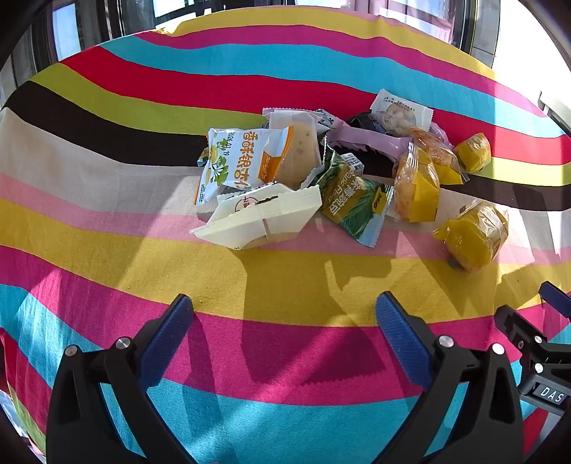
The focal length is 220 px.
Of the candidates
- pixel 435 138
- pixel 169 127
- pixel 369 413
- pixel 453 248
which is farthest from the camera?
pixel 169 127

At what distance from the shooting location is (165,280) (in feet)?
0.394

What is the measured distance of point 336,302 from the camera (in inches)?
4.45

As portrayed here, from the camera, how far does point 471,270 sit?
0.109 metres

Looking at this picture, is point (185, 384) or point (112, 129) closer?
point (185, 384)

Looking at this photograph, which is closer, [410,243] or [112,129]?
[410,243]

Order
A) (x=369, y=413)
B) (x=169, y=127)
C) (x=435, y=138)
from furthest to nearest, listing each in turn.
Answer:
1. (x=169, y=127)
2. (x=435, y=138)
3. (x=369, y=413)

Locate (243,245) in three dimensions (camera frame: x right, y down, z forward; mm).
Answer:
(-23, 6, 122)

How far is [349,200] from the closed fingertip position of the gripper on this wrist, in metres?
0.071

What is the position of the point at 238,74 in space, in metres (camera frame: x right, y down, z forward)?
(-0.060, -0.210, 0.227)

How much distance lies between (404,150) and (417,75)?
17.9 cm

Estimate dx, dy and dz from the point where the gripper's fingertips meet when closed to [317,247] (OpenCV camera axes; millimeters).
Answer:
(20, -27, 4)

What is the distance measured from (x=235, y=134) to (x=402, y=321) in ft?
0.490

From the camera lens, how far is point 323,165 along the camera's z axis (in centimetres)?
13.4

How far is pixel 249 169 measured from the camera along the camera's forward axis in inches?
5.31

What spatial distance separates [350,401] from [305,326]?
0.155ft

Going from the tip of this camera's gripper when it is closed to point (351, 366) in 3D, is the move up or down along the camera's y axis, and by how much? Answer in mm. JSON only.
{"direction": "down", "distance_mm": 31}

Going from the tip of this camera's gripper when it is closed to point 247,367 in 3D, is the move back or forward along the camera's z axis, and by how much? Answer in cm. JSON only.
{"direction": "back", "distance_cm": 3.8}

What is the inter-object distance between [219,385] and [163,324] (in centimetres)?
4.2

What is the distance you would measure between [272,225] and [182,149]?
0.502 ft

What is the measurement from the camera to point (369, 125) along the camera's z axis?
0.663 feet

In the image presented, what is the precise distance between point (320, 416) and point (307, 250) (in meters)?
0.095

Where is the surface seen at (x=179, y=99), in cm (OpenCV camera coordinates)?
(-12.8, -16.5, 20.8)

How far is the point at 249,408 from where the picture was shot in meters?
0.080

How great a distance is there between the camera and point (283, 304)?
11.3 cm

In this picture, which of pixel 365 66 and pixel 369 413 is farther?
pixel 365 66

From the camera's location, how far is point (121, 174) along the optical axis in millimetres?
176
